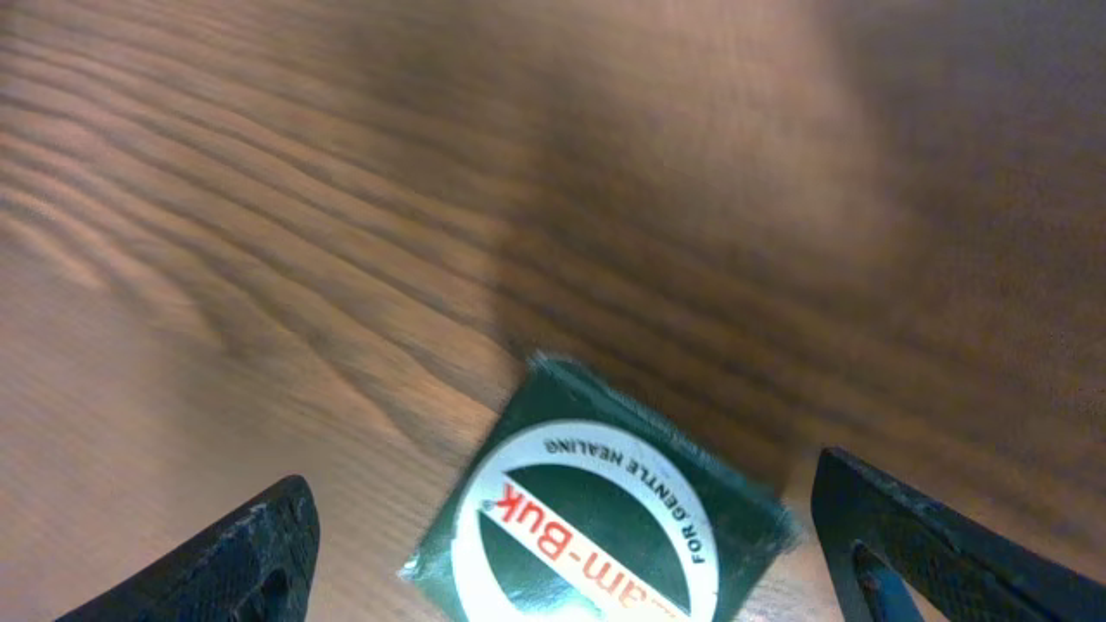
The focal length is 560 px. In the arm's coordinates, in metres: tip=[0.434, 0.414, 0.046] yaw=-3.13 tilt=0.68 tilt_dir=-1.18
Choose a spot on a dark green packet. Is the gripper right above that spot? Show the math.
Dark green packet: pixel (600, 526)
Where the gripper would land: (579, 497)
Error right in the image ≈ 0.004 m
Error up in the image ≈ -0.005 m
Image right, in the arm's axes = (cos(yaw), sin(yaw)) = (cos(-3.13), sin(-3.13)) = (-1.000, -0.012)
Image up, in the arm's axes = (-sin(yaw), cos(yaw)) = (0.012, -1.000)
Move = error right × image right + error up × image up = 0.004 × (-1.000, -0.012) + (-0.005) × (0.012, -1.000) = (-0.004, 0.005) m
Goal = tip + move = (0.434, 0.414) + (-0.004, 0.005) = (0.430, 0.419) m
Length of the move = √((-0.004)² + 0.005²) = 0.006 m
Lined up (within 0.02 m)? 0.006 < 0.02, so yes
